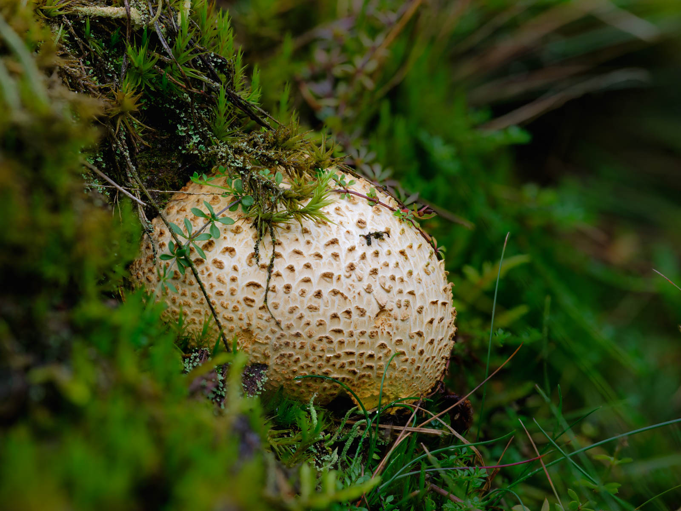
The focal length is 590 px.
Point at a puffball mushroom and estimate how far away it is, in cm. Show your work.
Pixel: (319, 297)
Edges: (142, 242), (453, 335)
Size in pixels = sqrt((453 - 142)^2 + (335 - 242)^2) = 325 px
Physical size ≈ 7.0 cm
Depth = focal length * physical size / size in pixels = 590 * 7.0 / 325 = 12.7 cm
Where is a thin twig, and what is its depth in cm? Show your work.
Pixel: (173, 234)
Edges: (110, 126), (230, 351)
Size in pixels = sqrt((230 - 110)^2 + (351 - 126)^2) = 255 px
Physical size ≈ 5.5 cm
Depth = focal length * physical size / size in pixels = 590 * 5.5 / 255 = 12.7 cm
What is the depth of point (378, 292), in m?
0.13
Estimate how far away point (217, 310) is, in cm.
12.4
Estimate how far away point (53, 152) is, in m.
0.09
